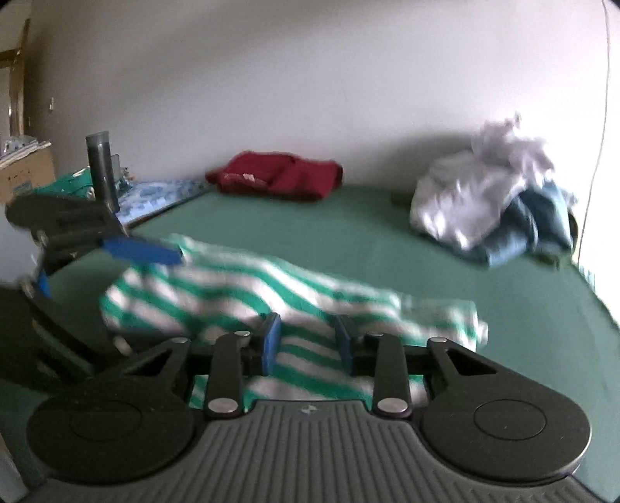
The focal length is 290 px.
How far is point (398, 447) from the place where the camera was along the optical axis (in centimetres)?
4.3

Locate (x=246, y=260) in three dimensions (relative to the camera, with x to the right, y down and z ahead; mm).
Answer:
(-36, 4, 161)

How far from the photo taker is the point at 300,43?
0.61m

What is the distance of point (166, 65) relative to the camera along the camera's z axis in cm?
74.3

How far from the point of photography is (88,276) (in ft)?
1.04

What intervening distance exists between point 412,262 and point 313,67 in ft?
1.87

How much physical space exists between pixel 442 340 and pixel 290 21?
82.4 cm

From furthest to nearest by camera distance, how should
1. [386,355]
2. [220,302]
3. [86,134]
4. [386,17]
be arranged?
[86,134] → [386,17] → [220,302] → [386,355]

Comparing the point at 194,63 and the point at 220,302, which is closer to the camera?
the point at 220,302

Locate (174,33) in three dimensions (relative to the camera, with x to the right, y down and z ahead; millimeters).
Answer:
(-454, -750, 679)

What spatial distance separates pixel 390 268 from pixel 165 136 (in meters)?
0.90

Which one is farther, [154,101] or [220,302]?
[154,101]

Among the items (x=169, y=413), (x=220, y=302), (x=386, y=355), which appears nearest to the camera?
(x=169, y=413)

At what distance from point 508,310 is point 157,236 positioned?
1.721ft

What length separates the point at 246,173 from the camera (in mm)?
635

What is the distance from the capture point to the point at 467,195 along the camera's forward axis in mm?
431

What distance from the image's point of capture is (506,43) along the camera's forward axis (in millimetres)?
433

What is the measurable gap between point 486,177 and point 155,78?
1.04m

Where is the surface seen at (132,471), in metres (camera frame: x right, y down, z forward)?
(-0.031, 0.038, 0.032)

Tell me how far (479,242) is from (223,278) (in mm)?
394

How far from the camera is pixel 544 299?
0.27 metres

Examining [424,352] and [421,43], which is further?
[421,43]

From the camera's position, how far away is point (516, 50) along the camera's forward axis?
0.43 metres
